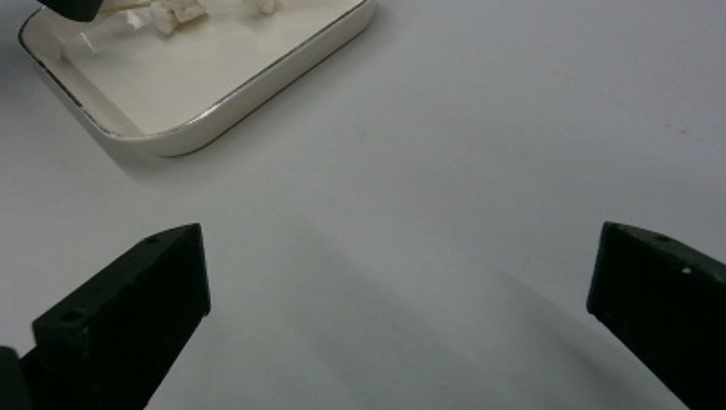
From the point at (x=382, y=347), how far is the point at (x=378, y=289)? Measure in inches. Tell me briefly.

0.7 inches or so.

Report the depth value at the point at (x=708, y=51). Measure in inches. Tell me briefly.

Estimated at 6.5 inches.

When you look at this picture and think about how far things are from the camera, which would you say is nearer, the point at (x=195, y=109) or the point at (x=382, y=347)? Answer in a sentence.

That's the point at (x=382, y=347).

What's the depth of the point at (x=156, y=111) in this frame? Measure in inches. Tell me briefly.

Somewhere near 7.0 inches.

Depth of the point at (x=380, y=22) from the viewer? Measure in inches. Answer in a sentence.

I'd say 7.9 inches.

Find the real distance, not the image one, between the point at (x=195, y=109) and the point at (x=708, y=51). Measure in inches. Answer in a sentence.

I'd say 8.6 inches.

